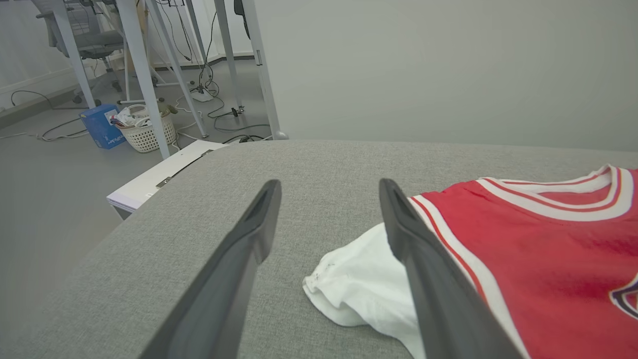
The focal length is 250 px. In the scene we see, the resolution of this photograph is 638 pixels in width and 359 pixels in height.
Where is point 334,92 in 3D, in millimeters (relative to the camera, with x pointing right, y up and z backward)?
(37, 206, -575)

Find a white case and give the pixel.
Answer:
[157, 179]

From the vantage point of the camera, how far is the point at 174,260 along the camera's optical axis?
8.95 inches

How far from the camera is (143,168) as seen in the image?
1107 mm

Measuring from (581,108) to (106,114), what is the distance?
5.896ft

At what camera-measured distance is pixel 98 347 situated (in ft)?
0.56

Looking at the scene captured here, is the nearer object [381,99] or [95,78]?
[381,99]

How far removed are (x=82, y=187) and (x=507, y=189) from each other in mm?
1445

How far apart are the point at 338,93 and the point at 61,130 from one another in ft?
6.99

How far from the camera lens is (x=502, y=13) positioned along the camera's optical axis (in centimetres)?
40.1

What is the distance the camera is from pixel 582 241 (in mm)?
177

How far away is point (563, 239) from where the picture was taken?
0.18 metres

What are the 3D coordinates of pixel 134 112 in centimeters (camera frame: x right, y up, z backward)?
(-100.4, 36.6, -130.7)

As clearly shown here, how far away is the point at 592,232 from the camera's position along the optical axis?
7.16 inches

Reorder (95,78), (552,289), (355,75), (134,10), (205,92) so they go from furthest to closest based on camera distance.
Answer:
(95,78)
(205,92)
(134,10)
(355,75)
(552,289)

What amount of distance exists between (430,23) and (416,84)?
0.12 metres

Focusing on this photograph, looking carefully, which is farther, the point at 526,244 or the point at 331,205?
the point at 331,205

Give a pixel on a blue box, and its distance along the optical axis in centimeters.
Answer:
(99,126), 122.0 centimeters

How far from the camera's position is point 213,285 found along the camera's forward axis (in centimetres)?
6.2

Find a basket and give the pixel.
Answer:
(144, 133)
